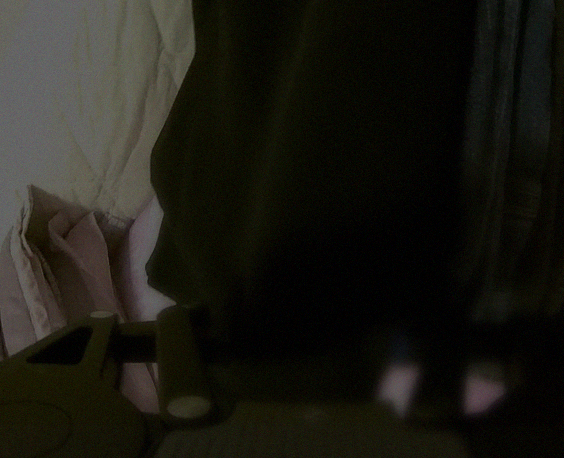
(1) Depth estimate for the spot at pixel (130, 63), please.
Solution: 48.7 cm
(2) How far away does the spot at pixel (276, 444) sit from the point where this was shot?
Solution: 5.8 cm
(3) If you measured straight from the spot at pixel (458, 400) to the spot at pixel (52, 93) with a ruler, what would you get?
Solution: 63.0 cm
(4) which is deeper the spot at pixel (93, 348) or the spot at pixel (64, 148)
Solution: the spot at pixel (64, 148)
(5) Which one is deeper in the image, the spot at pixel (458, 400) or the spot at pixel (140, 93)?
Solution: the spot at pixel (140, 93)
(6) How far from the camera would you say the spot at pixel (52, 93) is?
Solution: 52.7 cm
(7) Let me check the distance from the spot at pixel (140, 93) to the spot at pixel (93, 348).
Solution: 50.3 cm
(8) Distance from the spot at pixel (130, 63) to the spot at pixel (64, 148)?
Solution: 18.8 cm
